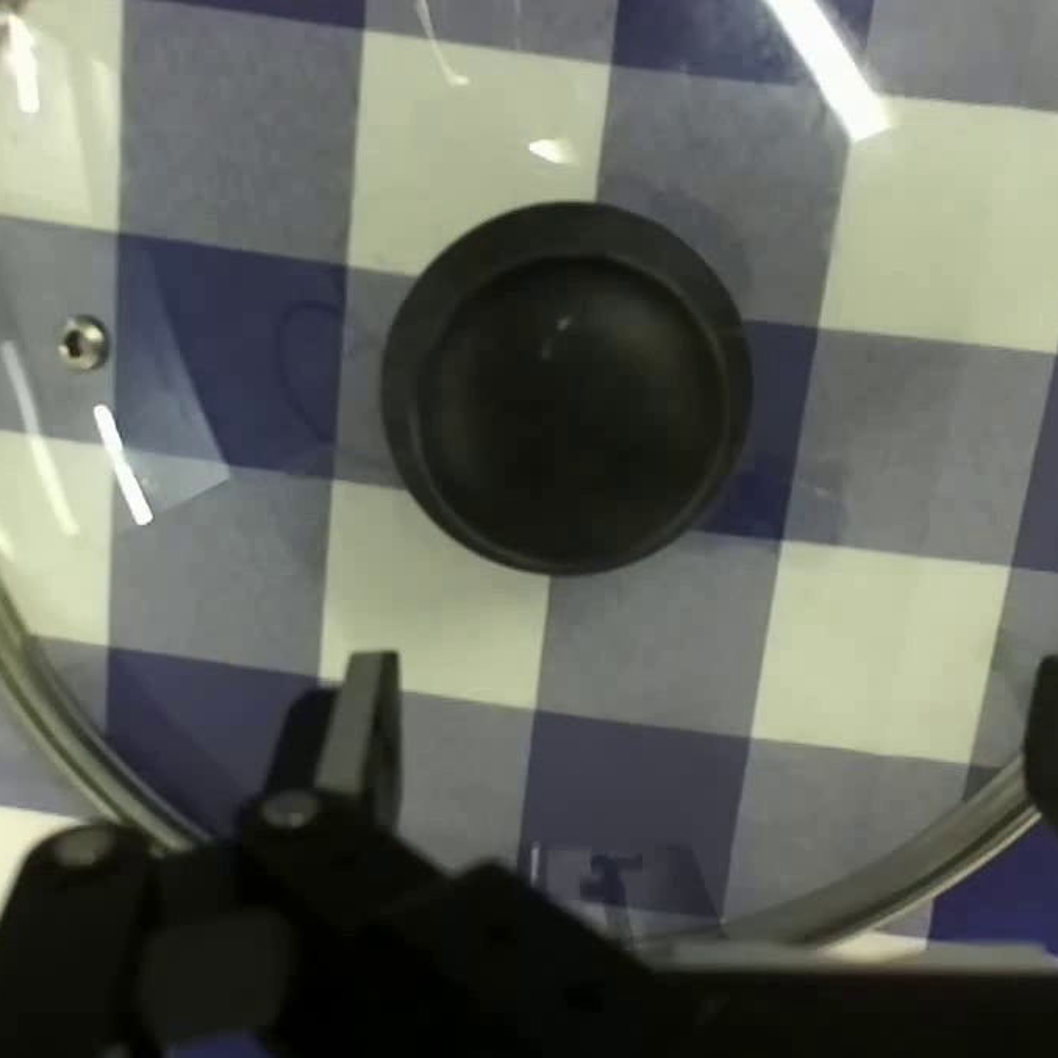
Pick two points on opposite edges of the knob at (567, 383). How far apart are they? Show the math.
Real span ~ 5.8 cm
Edge pixels: (567, 202), (567, 575)
Span in pixels = 575 - 202 = 373 px
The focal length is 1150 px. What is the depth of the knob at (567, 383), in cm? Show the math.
Distance from the camera = focal length * real span / span in pixels = 1150 * 5.8 / 373 = 17.9 cm
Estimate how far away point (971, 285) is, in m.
0.21
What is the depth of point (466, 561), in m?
0.23
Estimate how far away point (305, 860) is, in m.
0.11
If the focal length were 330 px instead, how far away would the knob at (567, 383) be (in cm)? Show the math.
Distance from the camera = focal length * real span / span in pixels = 330 * 5.8 / 373 = 5.1 cm
